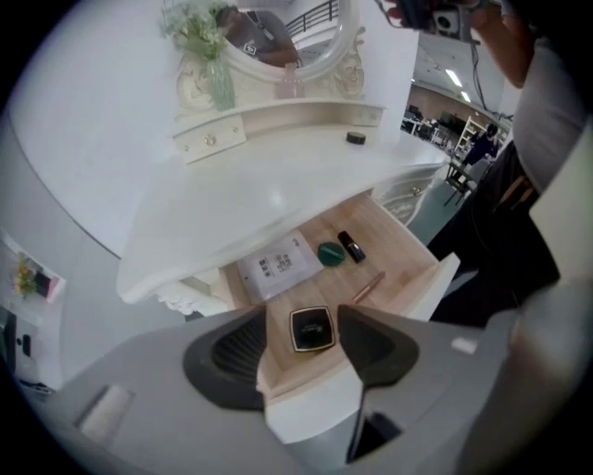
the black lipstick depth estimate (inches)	11.5
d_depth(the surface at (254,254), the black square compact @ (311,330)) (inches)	3.0
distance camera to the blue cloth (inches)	no blue cloth visible
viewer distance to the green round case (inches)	11.3
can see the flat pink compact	false
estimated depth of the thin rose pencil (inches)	9.9
